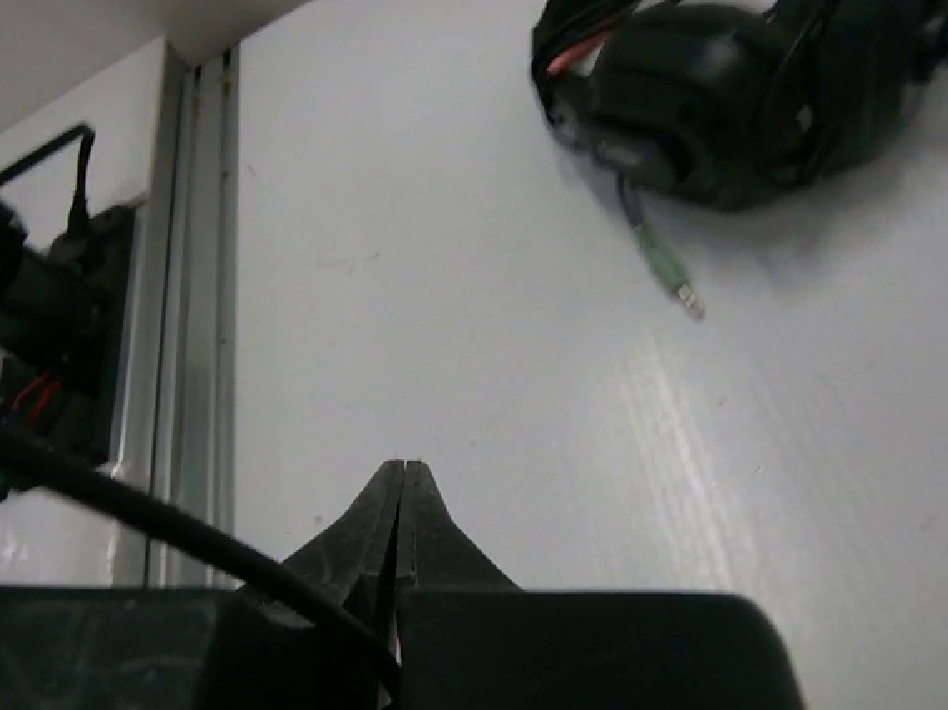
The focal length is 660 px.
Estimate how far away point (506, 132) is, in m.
0.34
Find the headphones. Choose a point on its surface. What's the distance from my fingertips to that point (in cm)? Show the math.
Where the fingertips would meet: at (404, 478), depth ~ 14.9 cm
Headphones: at (720, 107), depth ~ 21.1 cm
Ahead = object depth - fingertip depth = 21.1 - 14.9 = 6.2 cm
Right of the fingertips ~ 10.1 cm
Down from the fingertips ~ -11.3 cm
Straight-line distance = sqrt(ahead**2 + right**2 + down**2) = sqrt(6.2**2 + 10.1**2 + (-11.3)**2) = 16.4 cm
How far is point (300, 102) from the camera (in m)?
0.43
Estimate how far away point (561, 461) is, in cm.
24.9
